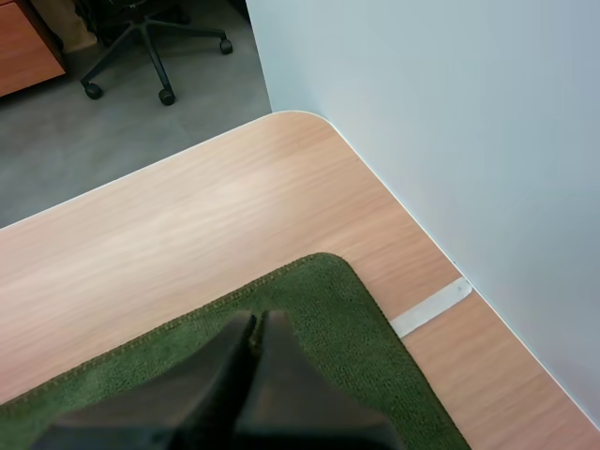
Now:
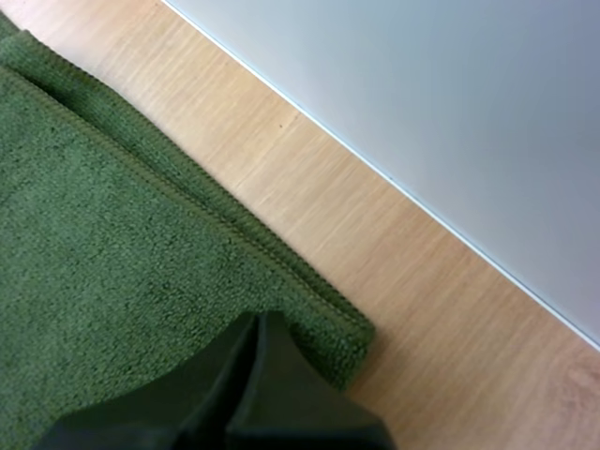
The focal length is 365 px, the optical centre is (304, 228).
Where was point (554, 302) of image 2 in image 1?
out of view
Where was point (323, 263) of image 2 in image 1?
out of view
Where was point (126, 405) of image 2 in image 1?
on the gripper
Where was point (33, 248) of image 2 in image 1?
out of view
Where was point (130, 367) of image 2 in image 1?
out of view
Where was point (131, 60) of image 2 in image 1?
out of view
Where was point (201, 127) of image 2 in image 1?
out of view
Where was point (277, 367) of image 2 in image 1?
on the gripper
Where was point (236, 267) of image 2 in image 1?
out of view
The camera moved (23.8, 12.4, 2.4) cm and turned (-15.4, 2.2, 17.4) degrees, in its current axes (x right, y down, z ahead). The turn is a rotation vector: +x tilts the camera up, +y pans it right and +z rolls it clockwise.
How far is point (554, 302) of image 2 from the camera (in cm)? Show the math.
Same point in image 1: out of view, so can't triangulate
Depth by eye ≈ 11.1 cm
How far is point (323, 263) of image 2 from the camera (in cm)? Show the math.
Same point in image 1: out of view, so can't triangulate
Depth by eye ≈ 12.7 cm
